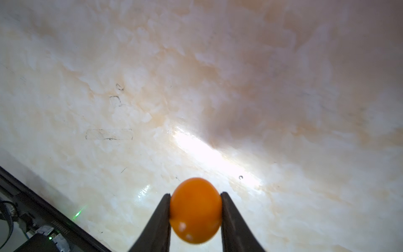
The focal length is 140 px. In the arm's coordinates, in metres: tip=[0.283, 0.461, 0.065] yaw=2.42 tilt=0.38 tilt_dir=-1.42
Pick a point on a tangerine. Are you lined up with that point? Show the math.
Tangerine: pixel (196, 219)
Where the gripper would land: (195, 201)
Gap right in the picture ≈ 0.006 m
Gap up in the picture ≈ 0.005 m (measured parallel to the ground, though from here the point appears below the landing spot)
Picture right, in the arm's axes = (cos(yaw), sin(yaw)) = (cos(2.42), sin(2.42)) = (-0.751, 0.661)
Picture up, in the arm's axes = (-sin(yaw), cos(yaw)) = (-0.661, -0.751)
Move = gap right × picture right + gap up × picture up = 0.006 × (-0.751, 0.661) + 0.005 × (-0.661, -0.751) = (-0.008, 0.000) m
New position = tip + move = (0.283, 0.461) + (-0.008, 0.000) = (0.275, 0.461) m
Distance to move = √((-0.008)² + 0.000²) = 0.008 m
Lined up (within 0.02 m)? 0.008 < 0.02, so yes
